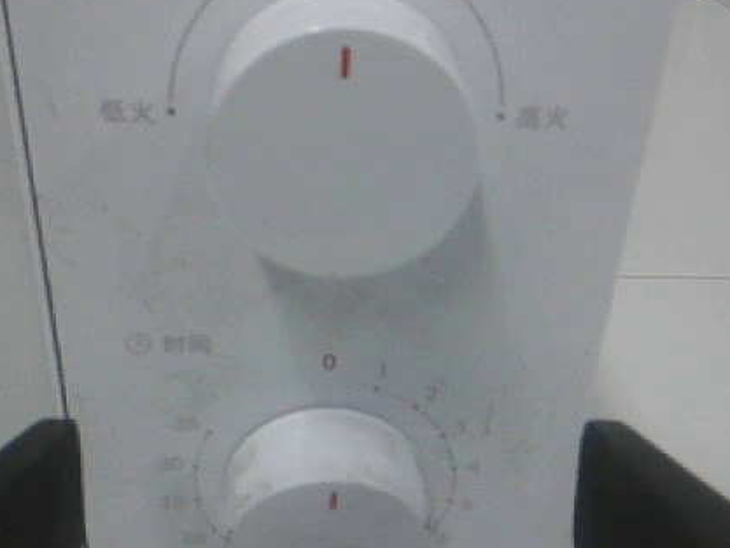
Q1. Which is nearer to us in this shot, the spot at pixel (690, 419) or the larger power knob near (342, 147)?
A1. The larger power knob near (342, 147)

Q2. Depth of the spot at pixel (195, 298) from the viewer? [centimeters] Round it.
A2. 15 centimeters

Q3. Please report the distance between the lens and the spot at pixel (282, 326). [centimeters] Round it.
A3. 15 centimeters

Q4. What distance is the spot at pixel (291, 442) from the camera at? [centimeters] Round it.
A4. 16 centimeters

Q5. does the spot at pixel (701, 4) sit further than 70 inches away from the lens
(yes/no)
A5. No

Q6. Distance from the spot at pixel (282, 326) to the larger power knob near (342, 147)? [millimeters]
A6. 44 millimeters

